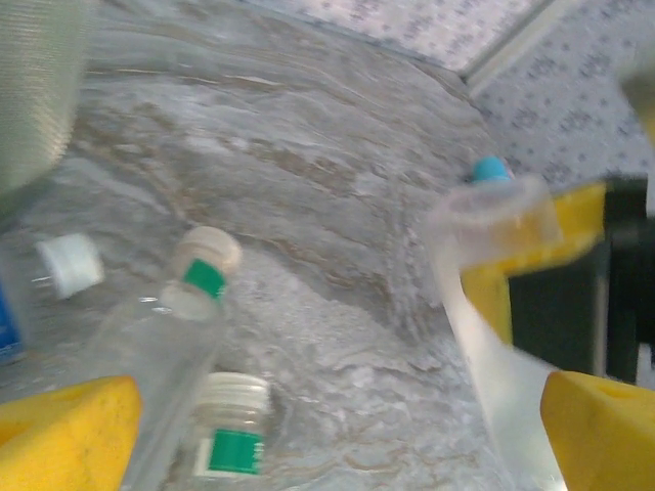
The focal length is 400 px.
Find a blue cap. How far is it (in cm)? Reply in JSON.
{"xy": [489, 168], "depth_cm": 53.7}
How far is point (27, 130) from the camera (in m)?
0.18
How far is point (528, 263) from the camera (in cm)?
16.6
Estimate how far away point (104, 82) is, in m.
0.31
